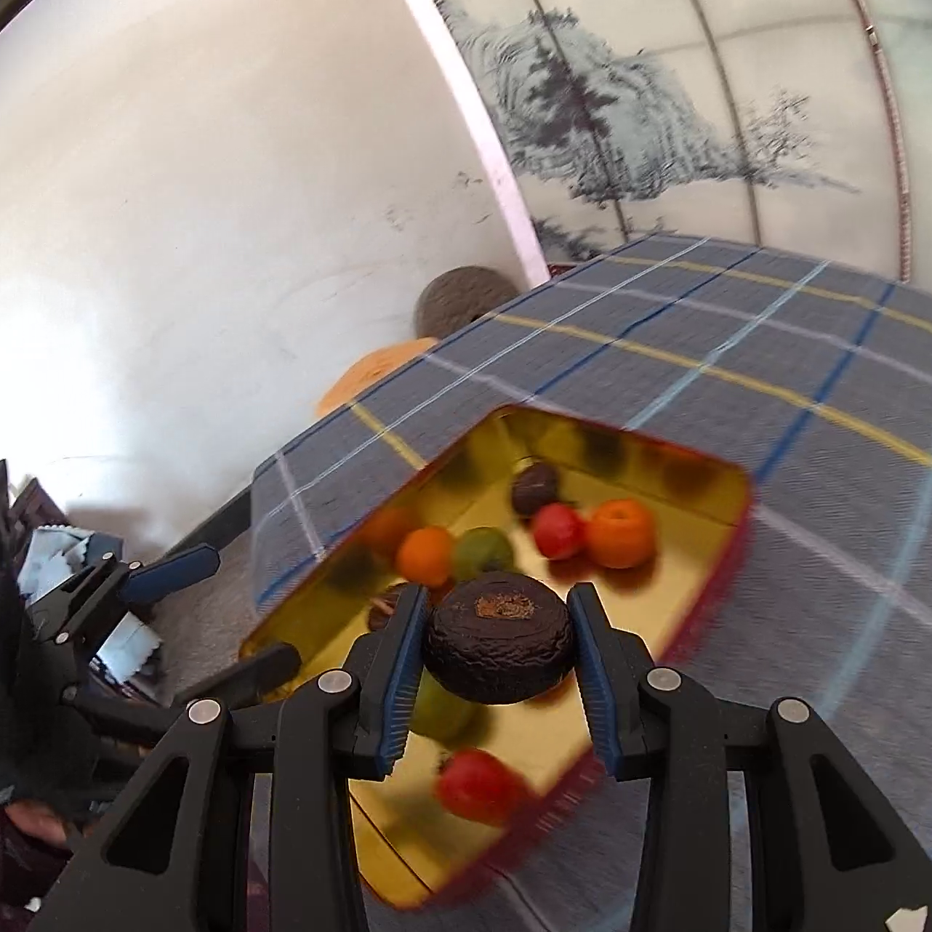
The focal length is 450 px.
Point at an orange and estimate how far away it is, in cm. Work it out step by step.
Position in the image: (619, 530)
Edges: (585, 536), (655, 530)
Size in the image = √((655 - 585)² + (536 - 530)²) = 70 px
Actual size ≈ 3.6 cm
Depth = focal length · actual size / size in the image = 450 · 3.6 / 70 = 23.1 cm
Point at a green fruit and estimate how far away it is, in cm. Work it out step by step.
Position in the image: (482, 549)
Edges: (452, 558), (510, 544)
Size in the image = √((510 - 452)² + (558 - 544)²) = 60 px
Actual size ≈ 3.2 cm
Depth = focal length · actual size / size in the image = 450 · 3.2 / 60 = 24.0 cm
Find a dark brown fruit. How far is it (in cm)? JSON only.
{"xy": [498, 641], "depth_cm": 10.0}
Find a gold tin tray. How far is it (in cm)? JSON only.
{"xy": [417, 851], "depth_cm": 14.9}
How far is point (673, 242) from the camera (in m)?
0.60
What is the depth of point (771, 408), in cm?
27.5
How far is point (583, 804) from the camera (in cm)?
14.9
